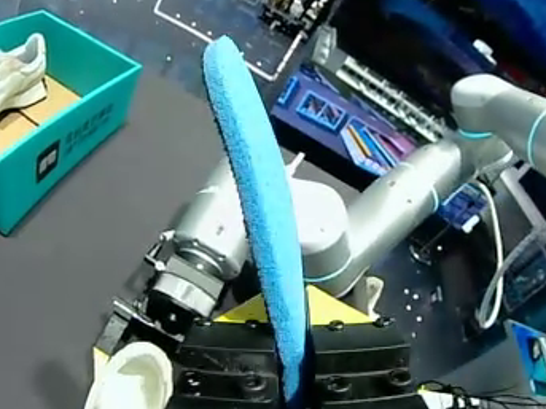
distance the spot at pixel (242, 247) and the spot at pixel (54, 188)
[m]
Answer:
~0.33 m
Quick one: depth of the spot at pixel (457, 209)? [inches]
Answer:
~88 in
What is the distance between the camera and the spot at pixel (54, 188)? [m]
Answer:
~0.47 m
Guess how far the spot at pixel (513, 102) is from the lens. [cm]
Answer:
~38 cm
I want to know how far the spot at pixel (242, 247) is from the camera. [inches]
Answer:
~16 in
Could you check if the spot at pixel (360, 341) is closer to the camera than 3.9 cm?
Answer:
no
